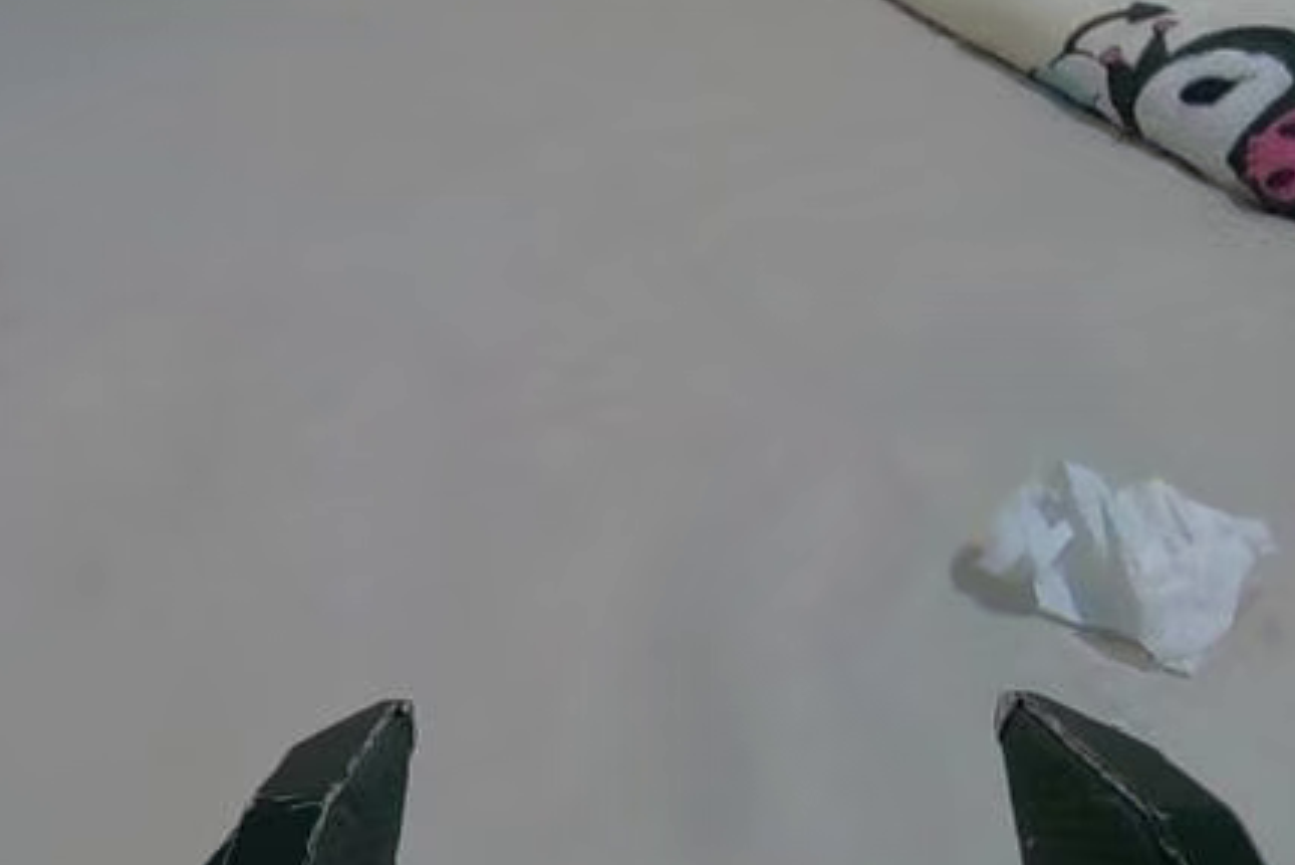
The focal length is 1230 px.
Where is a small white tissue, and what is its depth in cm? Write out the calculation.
Position in the image: (1139, 562)
Edge pixels: (1008, 504), (1237, 605)
Span in pixels = sqrt((1237 - 1008)**2 + (605 - 504)**2) = 250 px
Real span ~ 5.3 cm
Depth = focal length * real span / span in pixels = 1230 * 5.3 / 250 = 26.1 cm
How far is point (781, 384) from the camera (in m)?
0.35
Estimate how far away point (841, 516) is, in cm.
30.1
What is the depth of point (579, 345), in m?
0.36
